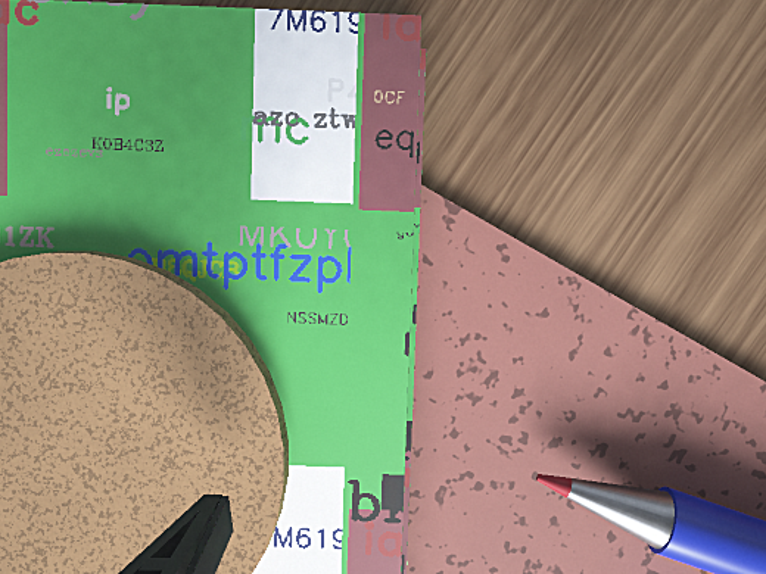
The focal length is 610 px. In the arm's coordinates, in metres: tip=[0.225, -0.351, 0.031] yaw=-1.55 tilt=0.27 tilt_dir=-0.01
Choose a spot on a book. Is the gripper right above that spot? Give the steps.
Book: at (237, 211)
Where the gripper would land: (485, 418)
Gap right in the picture ≈ -0.054 m
Gap up in the picture ≈ 0.055 m
Picture right, in the arm's axes = (cos(yaw), sin(yaw)) = (cos(-1.55), sin(-1.55)) = (0.021, -1.000)
Picture up, in the arm's axes = (-sin(yaw), cos(yaw)) = (1.000, 0.021)
Move = gap right · picture right + gap up · picture up = -0.054 · (0.021, -1.000) + 0.055 · (1.000, 0.021) = (0.054, 0.055) m
Goal = tip + move = (0.225, -0.351) + (0.054, 0.055) = (0.279, -0.296) m
Length of the move = √(0.054² + 0.055²) = 0.077 m
Lined up (within 0.02 m)? 0.077 ≥ 0.02, so no
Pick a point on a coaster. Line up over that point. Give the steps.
Coaster: at (114, 415)
Where the gripper would land: (485, 418)
Gap right in the picture ≈ -0.078 m
Gap up in the picture ≈ 0.013 m
Picture right, in the arm's axes = (cos(yaw), sin(yaw)) = (cos(-1.55), sin(-1.55)) = (0.021, -1.000)
Picture up, in the arm's axes = (-sin(yaw), cos(yaw)) = (1.000, 0.021)
Move = gap right · picture right + gap up · picture up = -0.078 · (0.021, -1.000) + 0.013 · (1.000, 0.021) = (0.011, 0.078) m
Goal = tip + move = (0.225, -0.351) + (0.011, 0.078) = (0.236, -0.273) m
Length of the move = √(0.011² + 0.078²) = 0.079 m
Lined up before moving (within 0.02 m)? 0.079 ≥ 0.02, so no
